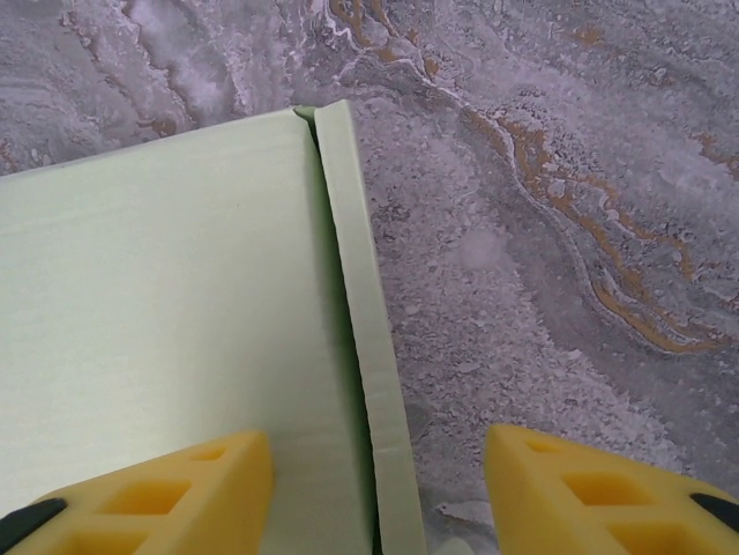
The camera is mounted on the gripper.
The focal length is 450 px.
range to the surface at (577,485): 7.1 centimeters
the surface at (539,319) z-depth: 12.9 centimeters
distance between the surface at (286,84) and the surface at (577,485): 13.9 centimeters
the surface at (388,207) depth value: 13.9 centimeters
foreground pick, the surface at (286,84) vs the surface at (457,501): the surface at (457,501)
